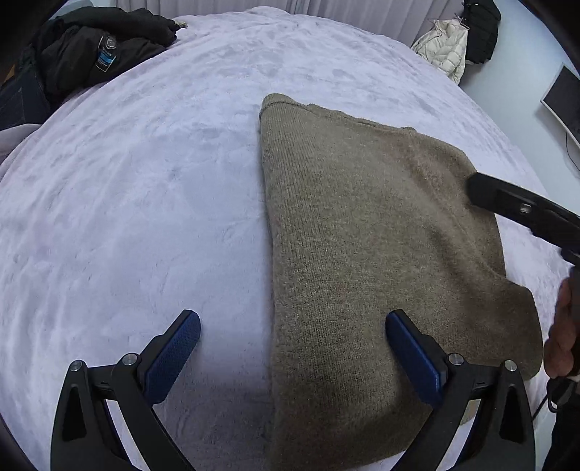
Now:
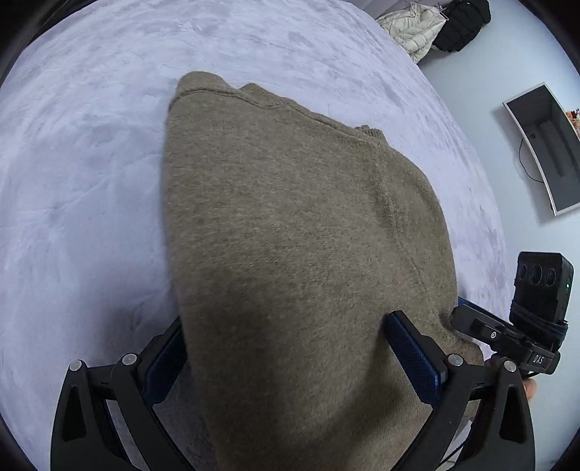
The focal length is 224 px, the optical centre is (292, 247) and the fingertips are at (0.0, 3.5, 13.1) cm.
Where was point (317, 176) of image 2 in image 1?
[366, 156]
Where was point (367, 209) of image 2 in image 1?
[405, 176]
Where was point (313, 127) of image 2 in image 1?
[357, 127]
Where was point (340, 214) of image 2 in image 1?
[385, 176]
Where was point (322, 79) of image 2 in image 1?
[365, 101]
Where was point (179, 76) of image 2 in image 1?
[261, 99]
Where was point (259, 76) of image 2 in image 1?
[316, 101]
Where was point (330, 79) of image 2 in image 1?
[371, 101]
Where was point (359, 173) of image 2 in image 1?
[396, 153]
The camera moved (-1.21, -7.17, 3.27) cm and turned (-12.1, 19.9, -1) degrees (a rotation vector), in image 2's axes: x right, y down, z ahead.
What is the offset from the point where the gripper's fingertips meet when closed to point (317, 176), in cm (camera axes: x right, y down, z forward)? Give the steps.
Same point in image 1: (366, 156)
Lens distortion: too large to triangulate
Estimated depth ≈ 12.9 cm
Right of the camera = (x - centre x) · depth / focal length = (317 - 292) · 12.9 / 224 = 1.4 cm
Down from the camera = (y - centre y) · depth / focal length = (176 - 247) · 12.9 / 224 = -4.1 cm
Offset = (right, down, depth) - fingertips = (1.4, -4.1, 12.9) - (0.0, 3.5, 13.1) = (1.4, -7.6, -0.2) cm
Between the fingers? no
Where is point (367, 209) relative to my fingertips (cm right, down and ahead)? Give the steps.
Same point in image 1: (405, 176)
Lens distortion: too large to triangulate
Estimated depth ≈ 13.7 cm
Right of the camera ≈ 4.9 cm
Down from the camera ≈ -2.4 cm
Offset = (right, down, depth) - fingertips = (4.9, -2.4, 13.7) - (0.0, 3.5, 13.1) = (4.9, -5.9, 0.6) cm
Between the fingers? no
